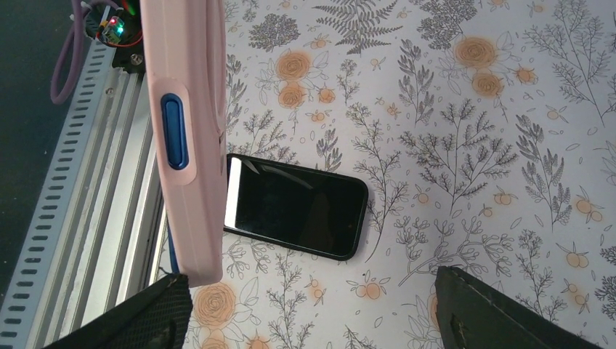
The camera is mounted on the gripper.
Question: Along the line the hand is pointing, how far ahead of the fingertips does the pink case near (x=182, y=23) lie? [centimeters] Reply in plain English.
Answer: Ignoring sideways offset, the pink case near (x=182, y=23) is ahead of the fingertips along the approach axis by 0.8 cm.

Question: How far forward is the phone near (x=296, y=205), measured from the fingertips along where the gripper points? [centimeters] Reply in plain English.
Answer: The approach-axis offset between the TCP and the phone near (x=296, y=205) is 17.6 cm.

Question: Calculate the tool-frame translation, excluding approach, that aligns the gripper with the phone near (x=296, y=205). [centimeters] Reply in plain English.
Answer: The alignment correction needed for the phone near (x=296, y=205) in the gripper's frame is 1.9 cm to the left and 7.5 cm down.

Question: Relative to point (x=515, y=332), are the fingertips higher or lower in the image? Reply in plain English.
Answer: In the image, the fingertips appear higher than point (x=515, y=332).

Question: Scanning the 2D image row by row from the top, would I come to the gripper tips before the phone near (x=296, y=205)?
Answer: No.

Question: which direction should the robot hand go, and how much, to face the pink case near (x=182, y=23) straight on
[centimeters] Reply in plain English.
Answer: Relative to where the gripper currently aims, the pink case near (x=182, y=23) lies 3.2 cm to the left and 7.3 cm up.

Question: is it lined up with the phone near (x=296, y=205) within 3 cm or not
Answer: No.

